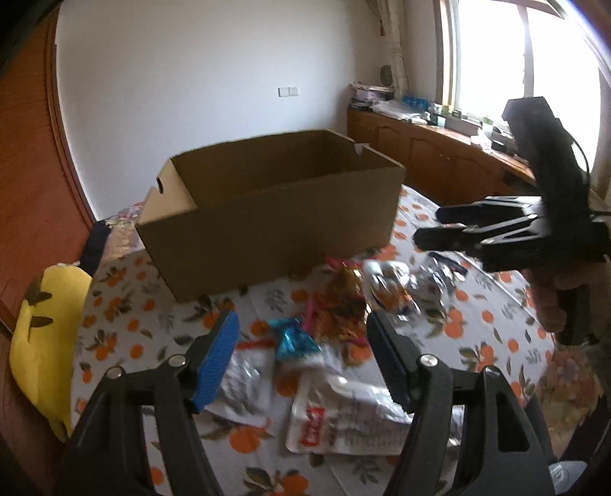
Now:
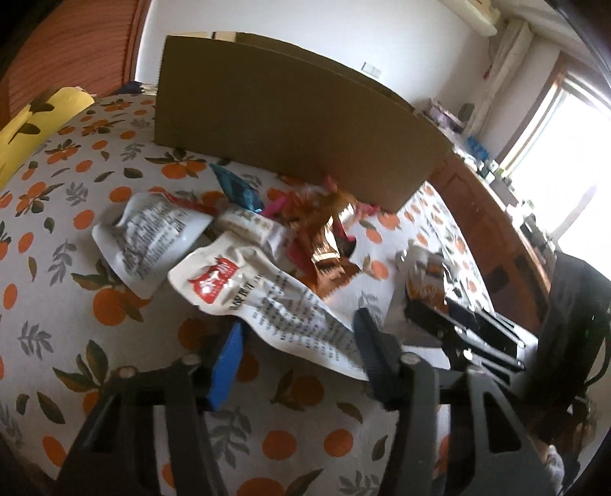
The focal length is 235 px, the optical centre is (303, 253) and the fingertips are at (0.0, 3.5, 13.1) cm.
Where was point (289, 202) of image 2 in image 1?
[316, 302]
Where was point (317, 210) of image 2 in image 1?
[340, 297]
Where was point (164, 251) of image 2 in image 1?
[258, 390]
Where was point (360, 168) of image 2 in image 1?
[346, 235]
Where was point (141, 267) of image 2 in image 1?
[248, 408]
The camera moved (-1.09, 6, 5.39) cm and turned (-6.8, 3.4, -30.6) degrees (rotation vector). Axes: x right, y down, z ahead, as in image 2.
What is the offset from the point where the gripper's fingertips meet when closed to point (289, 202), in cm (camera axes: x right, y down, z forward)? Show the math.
Match in image 1: (316, 302)
Lens distortion: small
Without the rotation = (316, 302) rotated by (6.8, -3.4, 30.6) degrees = (283, 271)
Parallax in y = 271 - 202 = 69 px
Pixels from centre = 271 - 253 = 18 px
Depth = (focal length · move down - pixels from centre · move ahead) / parallax = (235 · 6 - 18 · 5.39) / 69 = (1410 - 97.02) / 69 = 1312.98 / 69 = 19.0 cm
Right of the camera = (x - centre x) · depth / focal length = (289 - 303) · 19.0 / 235 = -1.1 cm
Down from the camera = (y - centre y) · depth / focal length = (202 - 253) · 19.0 / 235 = -4.1 cm
From the fingertips = (right, down, depth) - fingertips = (-1.1, -4.1, 19.0) - (0.0, 3.5, 13.1) = (-1.1, -7.6, 5.9) cm
If I closed now, would that point be between the fingertips? no
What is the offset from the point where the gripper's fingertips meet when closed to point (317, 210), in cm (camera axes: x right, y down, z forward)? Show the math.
Match in image 1: (340, 297)
Lens distortion: small
Without the rotation = (340, 297) rotated by (6.8, -3.4, 30.6) degrees = (306, 278)
Parallax in y = 278 - 210 = 68 px
Pixels from centre = 278 - 253 = 25 px
Depth = (focal length · move down - pixels from centre · move ahead) / parallax = (235 · 6 - 25 · 5.39) / 68 = (1410 - 134.75) / 68 = 1275.25 / 68 = 18.8 cm
Right of the camera = (x - centre x) · depth / focal length = (317 - 303) · 18.8 / 235 = 1.1 cm
Down from the camera = (y - centre y) · depth / focal length = (210 - 253) · 18.8 / 235 = -3.4 cm
From the fingertips = (right, down, depth) - fingertips = (1.1, -3.4, 18.8) - (0.0, 3.5, 13.1) = (1.1, -6.9, 5.7) cm
If I closed now, would that point be between the fingertips? no
